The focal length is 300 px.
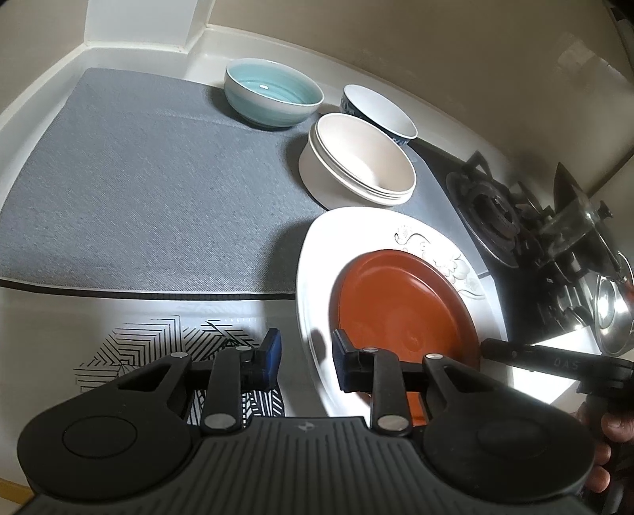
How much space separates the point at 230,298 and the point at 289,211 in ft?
0.336

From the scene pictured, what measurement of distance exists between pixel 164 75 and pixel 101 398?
37.7cm

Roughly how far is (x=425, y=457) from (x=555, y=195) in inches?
33.37

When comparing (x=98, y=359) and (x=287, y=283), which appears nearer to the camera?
(x=98, y=359)

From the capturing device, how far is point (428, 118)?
54.1cm

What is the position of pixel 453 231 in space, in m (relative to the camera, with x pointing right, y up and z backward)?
(0.177, 0.043, -0.329)

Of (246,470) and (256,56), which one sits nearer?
(246,470)

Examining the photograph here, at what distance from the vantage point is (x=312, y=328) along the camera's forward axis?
0.161m

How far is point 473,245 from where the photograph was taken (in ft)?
1.034

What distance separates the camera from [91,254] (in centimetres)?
15.9

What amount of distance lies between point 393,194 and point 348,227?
0.240 feet

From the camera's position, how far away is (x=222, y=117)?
288 millimetres

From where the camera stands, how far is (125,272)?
16.5 centimetres

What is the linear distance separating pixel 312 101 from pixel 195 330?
0.966 ft

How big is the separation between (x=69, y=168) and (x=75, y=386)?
0.574ft

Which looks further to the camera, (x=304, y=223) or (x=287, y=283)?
(x=304, y=223)

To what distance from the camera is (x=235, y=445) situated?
0.172 ft

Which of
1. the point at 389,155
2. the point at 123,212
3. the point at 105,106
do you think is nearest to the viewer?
the point at 123,212

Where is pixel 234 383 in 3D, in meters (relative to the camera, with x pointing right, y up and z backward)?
(-0.021, -0.033, -0.076)

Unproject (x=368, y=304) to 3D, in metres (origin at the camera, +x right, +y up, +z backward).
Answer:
(0.041, -0.026, -0.200)

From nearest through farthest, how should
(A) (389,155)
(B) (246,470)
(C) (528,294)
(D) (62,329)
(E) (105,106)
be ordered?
(B) (246,470), (D) (62,329), (E) (105,106), (A) (389,155), (C) (528,294)

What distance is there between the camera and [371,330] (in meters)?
0.193

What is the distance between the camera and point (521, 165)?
0.688 meters
